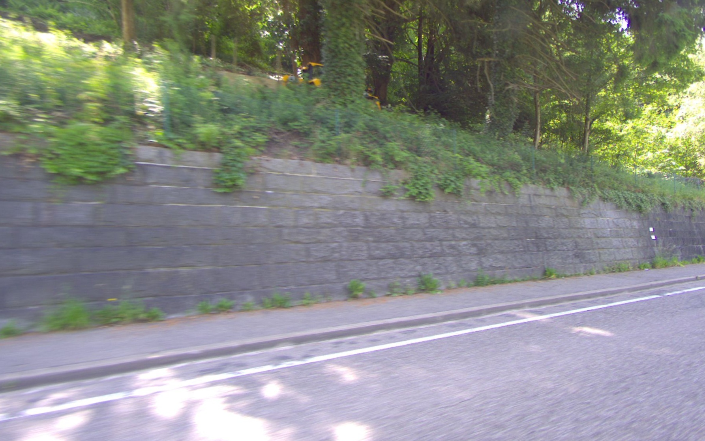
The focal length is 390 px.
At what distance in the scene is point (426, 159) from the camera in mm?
8972

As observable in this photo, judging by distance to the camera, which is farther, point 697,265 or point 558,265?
point 697,265

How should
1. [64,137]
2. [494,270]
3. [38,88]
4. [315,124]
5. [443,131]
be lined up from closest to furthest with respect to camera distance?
[64,137] < [38,88] < [315,124] < [494,270] < [443,131]

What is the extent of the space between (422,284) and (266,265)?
126 inches

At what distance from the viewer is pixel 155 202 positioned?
572cm

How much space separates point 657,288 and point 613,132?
65.8 feet

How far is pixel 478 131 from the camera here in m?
12.5

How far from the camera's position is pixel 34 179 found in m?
5.13

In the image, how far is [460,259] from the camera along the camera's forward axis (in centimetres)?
853

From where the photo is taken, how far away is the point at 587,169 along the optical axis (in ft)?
39.8

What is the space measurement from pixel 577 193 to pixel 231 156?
33.1ft

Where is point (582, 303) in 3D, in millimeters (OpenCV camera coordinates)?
(4199, 1452, 7003)

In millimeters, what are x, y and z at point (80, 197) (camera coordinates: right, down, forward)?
(-3648, -293, 5304)

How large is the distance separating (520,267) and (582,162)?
22.9ft

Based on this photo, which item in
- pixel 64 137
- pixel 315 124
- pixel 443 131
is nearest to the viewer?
pixel 64 137

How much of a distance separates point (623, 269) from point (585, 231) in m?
1.55

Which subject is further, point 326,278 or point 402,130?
point 402,130

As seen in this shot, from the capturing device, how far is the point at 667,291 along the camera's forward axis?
831 cm

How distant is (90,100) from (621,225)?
14.5m

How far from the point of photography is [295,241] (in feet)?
22.0

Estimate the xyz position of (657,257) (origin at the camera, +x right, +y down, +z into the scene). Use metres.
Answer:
(10.48, 1.22, 13.13)

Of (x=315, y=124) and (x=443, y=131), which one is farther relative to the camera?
(x=443, y=131)

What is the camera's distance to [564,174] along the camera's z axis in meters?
11.4
